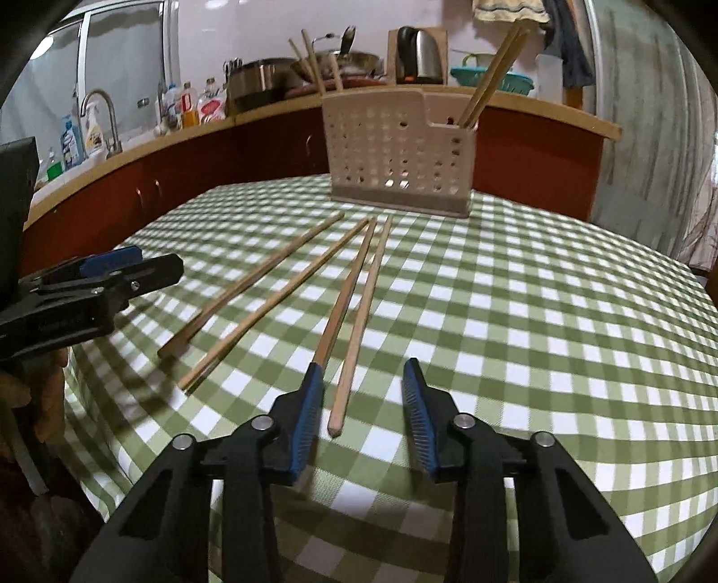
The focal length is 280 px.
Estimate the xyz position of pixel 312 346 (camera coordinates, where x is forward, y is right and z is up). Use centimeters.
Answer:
(15.5, -2.8, -2.5)

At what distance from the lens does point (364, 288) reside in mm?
198

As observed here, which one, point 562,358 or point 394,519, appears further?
point 562,358

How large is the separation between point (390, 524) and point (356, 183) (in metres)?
0.34

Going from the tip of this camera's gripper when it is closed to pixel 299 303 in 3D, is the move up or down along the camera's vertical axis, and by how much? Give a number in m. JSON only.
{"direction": "up", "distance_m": 0.036}

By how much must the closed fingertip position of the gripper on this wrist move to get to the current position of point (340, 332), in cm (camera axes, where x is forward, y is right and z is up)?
(3.4, -1.3, 1.8)

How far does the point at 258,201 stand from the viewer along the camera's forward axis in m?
0.40

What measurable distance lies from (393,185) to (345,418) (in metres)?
0.26

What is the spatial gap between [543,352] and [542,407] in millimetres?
40

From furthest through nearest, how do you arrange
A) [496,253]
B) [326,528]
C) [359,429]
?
[496,253] → [359,429] → [326,528]

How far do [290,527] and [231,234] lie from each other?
30.8 centimetres

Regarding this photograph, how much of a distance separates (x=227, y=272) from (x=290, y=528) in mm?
213

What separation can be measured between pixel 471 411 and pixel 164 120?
145.7 centimetres

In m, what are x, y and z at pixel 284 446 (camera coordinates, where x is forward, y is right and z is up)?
(0.071, -0.022, -0.042)

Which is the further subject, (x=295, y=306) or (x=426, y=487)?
(x=295, y=306)

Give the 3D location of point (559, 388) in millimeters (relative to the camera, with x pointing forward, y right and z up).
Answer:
(117, 109, -47)

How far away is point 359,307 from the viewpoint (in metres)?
0.18

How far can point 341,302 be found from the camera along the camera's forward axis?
180 mm

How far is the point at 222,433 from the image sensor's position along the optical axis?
0.372 feet

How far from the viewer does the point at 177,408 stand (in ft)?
0.40

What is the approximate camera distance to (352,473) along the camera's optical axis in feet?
0.33

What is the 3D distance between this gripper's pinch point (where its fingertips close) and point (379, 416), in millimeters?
20

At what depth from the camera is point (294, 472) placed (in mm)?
63

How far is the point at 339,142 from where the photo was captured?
297mm

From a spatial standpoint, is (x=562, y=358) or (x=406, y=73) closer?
(x=562, y=358)

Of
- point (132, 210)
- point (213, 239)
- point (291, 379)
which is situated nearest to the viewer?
point (291, 379)

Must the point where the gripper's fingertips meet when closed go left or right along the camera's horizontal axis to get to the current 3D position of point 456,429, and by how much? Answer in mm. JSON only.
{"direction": "right", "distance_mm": 28}
